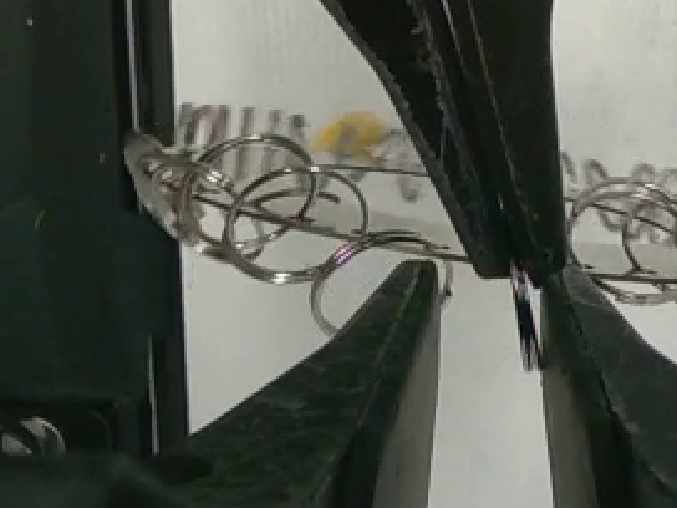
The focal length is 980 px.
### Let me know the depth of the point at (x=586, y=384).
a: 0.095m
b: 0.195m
a

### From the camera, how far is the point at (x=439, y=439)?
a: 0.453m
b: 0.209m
a

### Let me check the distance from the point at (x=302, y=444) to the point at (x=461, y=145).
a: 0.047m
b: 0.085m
a

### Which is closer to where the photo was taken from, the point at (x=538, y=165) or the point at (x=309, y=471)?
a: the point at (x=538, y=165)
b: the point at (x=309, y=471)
b

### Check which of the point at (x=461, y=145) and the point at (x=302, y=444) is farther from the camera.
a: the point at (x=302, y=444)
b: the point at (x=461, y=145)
b

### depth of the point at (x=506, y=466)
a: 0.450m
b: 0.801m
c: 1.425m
a

